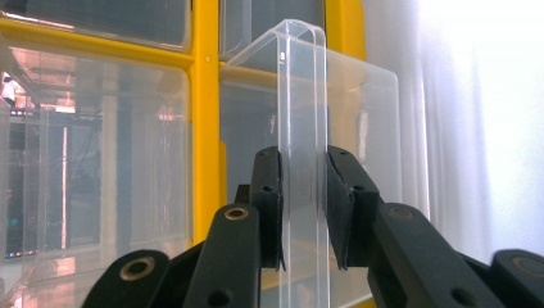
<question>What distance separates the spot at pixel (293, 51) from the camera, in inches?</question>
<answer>about 3.5in</answer>
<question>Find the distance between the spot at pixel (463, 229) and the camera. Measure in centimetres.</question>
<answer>about 14.8cm</answer>
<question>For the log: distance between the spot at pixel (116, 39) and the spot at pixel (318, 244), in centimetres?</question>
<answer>about 12.3cm</answer>
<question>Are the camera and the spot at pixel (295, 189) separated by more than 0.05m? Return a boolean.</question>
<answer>true</answer>
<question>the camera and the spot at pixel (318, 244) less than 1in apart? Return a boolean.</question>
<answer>false</answer>
